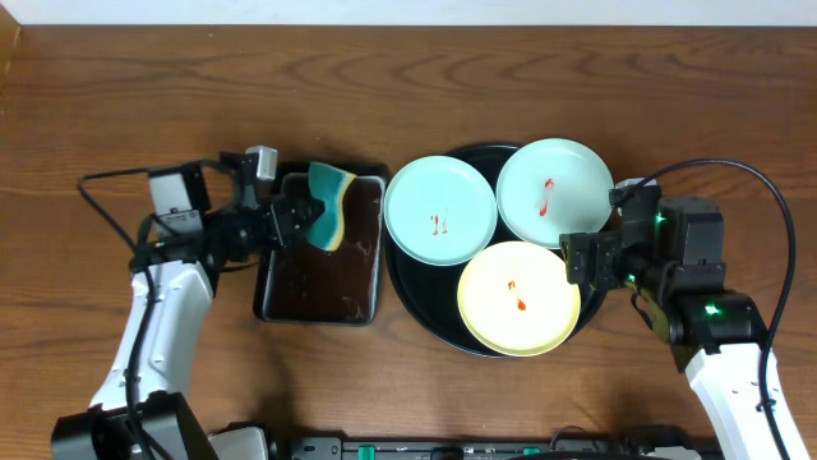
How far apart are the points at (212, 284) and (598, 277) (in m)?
0.441
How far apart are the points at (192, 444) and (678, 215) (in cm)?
48.3
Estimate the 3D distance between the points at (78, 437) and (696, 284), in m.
0.553
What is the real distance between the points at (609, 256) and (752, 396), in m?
0.239
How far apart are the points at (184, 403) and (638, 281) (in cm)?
48.0
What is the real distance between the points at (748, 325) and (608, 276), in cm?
19.1
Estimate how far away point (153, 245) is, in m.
0.608
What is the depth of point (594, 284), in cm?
70.3
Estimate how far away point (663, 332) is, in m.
0.560
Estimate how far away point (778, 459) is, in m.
0.452
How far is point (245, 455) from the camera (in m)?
0.635
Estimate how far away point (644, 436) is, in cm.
69.4
